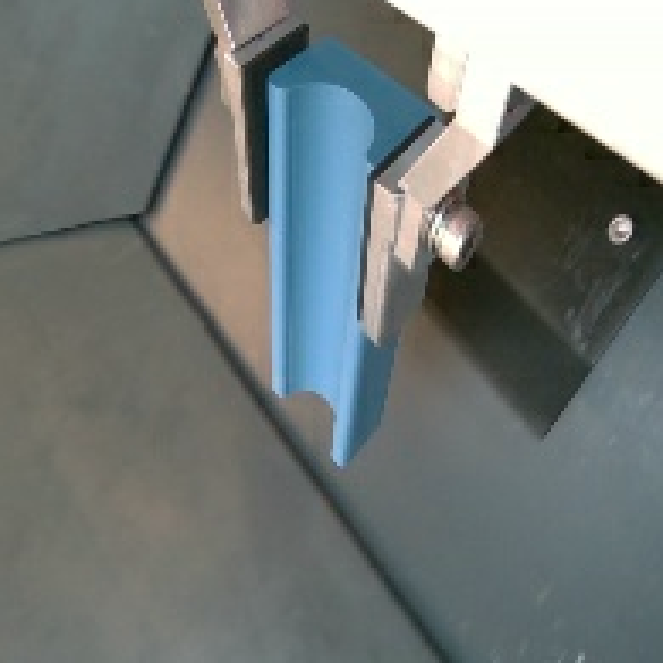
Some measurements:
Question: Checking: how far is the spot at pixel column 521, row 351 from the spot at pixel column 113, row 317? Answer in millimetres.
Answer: Estimated: 283 mm.

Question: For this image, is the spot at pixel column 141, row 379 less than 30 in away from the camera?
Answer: Yes.

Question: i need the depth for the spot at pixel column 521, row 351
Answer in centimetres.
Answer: I'd estimate 26.3 cm.

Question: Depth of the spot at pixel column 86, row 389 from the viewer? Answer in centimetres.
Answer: It's 36.3 cm away.

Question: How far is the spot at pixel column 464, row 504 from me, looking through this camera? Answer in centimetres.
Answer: About 30.4 cm.

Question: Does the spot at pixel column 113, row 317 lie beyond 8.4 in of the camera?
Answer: Yes.

